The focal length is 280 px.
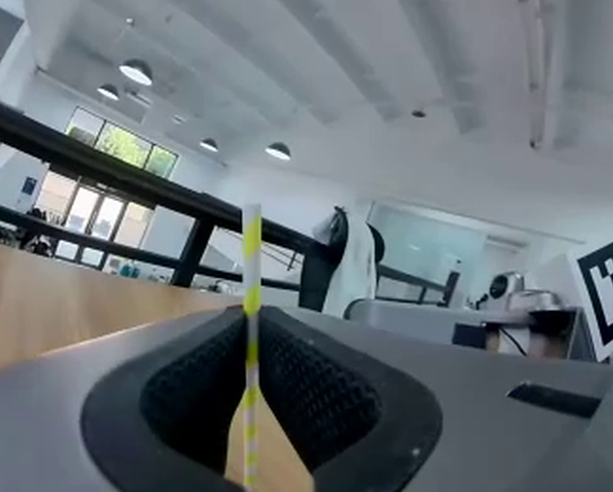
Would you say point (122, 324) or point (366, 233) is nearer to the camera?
point (122, 324)

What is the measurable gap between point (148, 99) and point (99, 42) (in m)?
1.719

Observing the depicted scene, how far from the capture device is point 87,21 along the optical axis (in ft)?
10.801

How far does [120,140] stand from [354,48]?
17.584ft

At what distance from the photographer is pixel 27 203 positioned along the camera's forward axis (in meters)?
4.790

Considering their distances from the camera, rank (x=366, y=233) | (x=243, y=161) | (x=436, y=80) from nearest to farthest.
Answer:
1. (x=366, y=233)
2. (x=436, y=80)
3. (x=243, y=161)

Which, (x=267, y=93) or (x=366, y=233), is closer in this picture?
(x=366, y=233)

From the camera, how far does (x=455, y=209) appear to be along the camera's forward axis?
491.8 centimetres

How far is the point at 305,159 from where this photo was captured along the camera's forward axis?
599.7cm

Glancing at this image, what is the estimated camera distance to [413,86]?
3.971 metres

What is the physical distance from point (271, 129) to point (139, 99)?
3265 mm

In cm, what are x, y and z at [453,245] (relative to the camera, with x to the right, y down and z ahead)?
(282.8, 6.6, 548.6)

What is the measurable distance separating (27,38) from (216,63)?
346.2cm

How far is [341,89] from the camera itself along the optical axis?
15.306 ft

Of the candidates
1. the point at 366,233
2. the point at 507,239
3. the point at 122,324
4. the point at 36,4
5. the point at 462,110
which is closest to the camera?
the point at 122,324

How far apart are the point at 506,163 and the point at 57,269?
5.790 meters

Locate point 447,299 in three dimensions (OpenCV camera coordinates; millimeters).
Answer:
(2169, 882, 4446)

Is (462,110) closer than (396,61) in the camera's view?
No

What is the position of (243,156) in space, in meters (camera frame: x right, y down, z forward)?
(-1.436, -2.052, 6.223)

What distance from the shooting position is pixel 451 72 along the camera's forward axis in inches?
133.29

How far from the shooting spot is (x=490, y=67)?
9.660 feet

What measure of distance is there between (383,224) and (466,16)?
159.27 inches

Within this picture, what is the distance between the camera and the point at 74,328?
1.172ft
